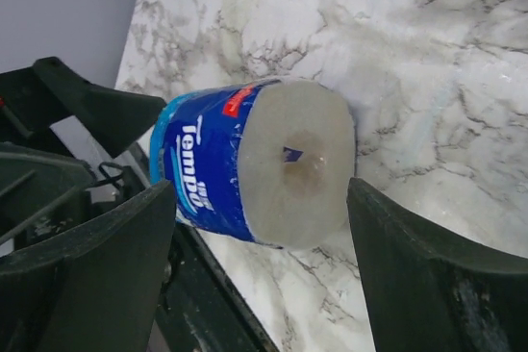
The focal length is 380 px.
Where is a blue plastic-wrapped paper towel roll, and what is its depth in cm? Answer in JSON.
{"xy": [257, 156], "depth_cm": 19.6}
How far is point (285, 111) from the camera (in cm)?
20.9
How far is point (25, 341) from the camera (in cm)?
6.1
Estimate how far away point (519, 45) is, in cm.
19.3
